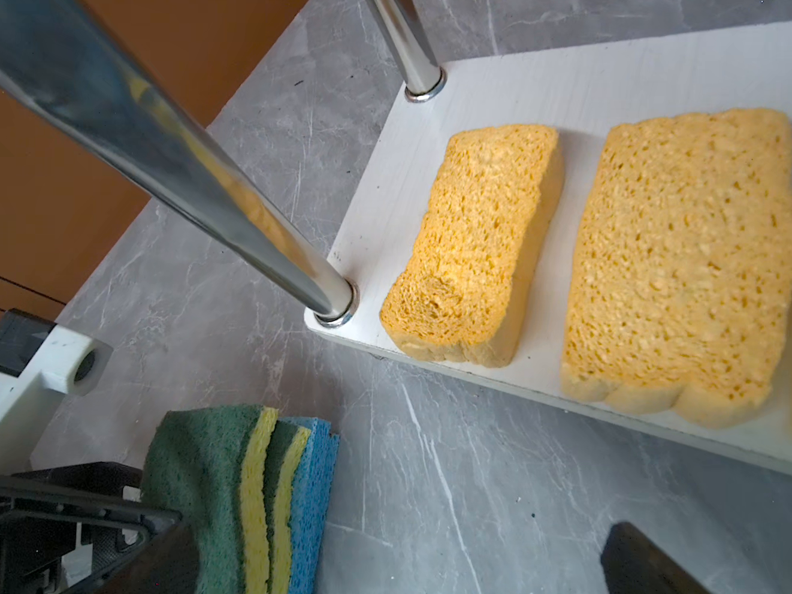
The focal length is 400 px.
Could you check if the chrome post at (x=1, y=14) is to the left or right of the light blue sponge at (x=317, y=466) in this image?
Left
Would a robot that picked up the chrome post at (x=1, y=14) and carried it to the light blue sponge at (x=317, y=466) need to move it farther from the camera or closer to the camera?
Farther
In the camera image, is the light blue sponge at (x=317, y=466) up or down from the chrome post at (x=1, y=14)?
Down
